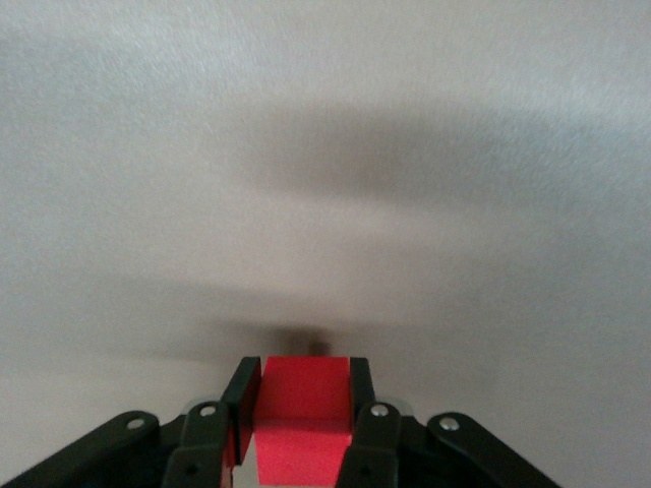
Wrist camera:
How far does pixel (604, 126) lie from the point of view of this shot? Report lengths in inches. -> I'd say 5.6 in.
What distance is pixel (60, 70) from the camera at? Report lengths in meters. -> Maybe 0.138 m.
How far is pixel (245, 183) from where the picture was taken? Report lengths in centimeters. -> 15.1 cm.
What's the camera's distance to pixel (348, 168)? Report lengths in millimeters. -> Its depth is about 149 mm.
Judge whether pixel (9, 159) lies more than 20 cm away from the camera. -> No.
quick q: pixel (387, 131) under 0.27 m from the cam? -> Yes.
